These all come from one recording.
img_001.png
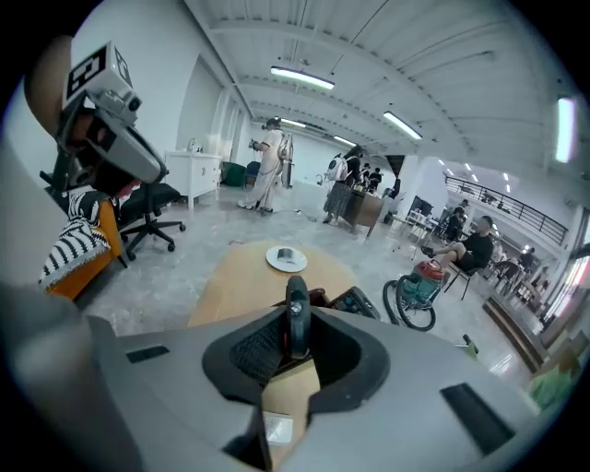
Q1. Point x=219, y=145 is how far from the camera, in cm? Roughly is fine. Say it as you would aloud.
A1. three hundred centimetres

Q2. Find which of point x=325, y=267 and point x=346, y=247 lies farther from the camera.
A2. point x=346, y=247

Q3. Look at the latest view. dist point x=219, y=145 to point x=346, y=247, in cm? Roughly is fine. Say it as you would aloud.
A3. three hundred eighty-nine centimetres

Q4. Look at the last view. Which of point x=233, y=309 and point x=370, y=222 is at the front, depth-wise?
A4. point x=233, y=309

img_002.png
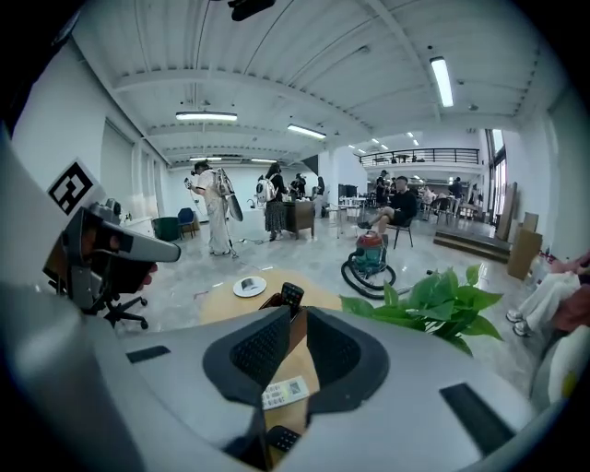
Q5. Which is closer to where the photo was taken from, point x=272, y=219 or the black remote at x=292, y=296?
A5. the black remote at x=292, y=296

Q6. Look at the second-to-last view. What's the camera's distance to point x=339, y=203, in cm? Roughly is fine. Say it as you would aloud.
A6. two hundred fifty centimetres

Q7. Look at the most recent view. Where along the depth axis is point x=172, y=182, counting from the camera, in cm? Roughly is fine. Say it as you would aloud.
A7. three hundred ninety-six centimetres

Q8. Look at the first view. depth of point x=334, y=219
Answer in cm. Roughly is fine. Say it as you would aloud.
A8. two hundred seventy-two centimetres

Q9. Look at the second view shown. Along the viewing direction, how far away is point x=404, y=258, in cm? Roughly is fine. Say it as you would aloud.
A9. one hundred seventy-five centimetres

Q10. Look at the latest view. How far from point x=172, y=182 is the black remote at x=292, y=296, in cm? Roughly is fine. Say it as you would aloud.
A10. six hundred twenty-five centimetres

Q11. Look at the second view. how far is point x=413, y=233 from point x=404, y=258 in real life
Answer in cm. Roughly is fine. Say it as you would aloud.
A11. one hundred eighty-one centimetres

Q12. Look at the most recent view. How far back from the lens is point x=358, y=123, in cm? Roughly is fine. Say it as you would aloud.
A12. two hundred eighty-two centimetres

